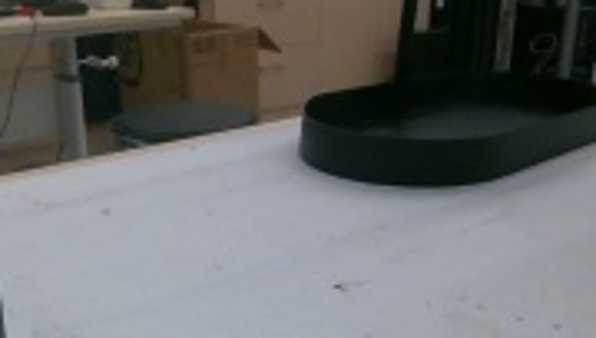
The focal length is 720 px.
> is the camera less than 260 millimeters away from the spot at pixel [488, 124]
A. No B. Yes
A
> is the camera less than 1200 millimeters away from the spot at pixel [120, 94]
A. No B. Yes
A
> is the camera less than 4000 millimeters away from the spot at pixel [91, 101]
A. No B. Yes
B
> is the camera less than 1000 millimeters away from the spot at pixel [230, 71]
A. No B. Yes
A
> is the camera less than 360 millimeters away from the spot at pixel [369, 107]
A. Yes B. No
B
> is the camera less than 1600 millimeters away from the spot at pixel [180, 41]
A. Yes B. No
B
